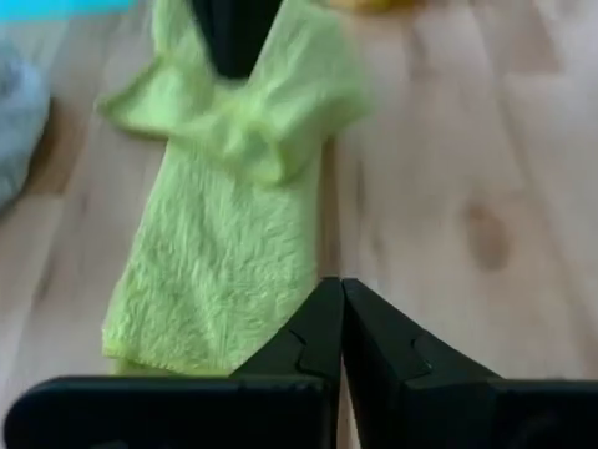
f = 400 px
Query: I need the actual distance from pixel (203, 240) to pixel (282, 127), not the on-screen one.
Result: 56mm
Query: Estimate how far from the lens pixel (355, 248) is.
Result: 177mm
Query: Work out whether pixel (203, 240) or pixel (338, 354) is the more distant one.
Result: Pixel (203, 240)
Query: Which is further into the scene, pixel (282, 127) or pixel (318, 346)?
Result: Pixel (282, 127)
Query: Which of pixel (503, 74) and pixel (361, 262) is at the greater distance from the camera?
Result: Pixel (503, 74)
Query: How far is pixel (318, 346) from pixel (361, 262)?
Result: 110mm
